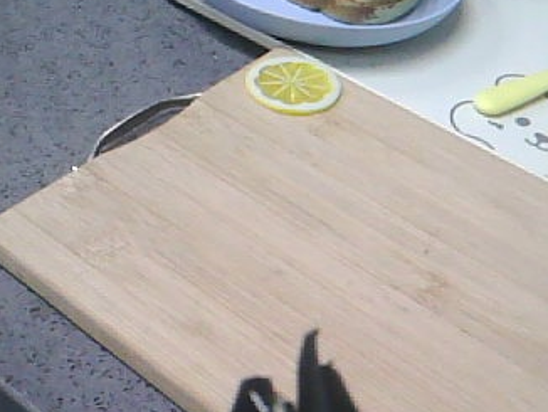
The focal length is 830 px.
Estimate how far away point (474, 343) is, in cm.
37.6
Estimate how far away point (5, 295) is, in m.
0.390
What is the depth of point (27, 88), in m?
0.505
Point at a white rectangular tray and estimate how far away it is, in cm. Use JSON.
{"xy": [526, 24], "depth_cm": 62.2}
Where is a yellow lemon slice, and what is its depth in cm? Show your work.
Location: (295, 86)
Edge pixels: (247, 85), (340, 85)
Size in pixels = 340 − 247 = 93 px
Real size ≈ 5.7 cm
Depth = focal length × real size ÷ size in pixels = 830 × 5.7 ÷ 93 = 50.9 cm
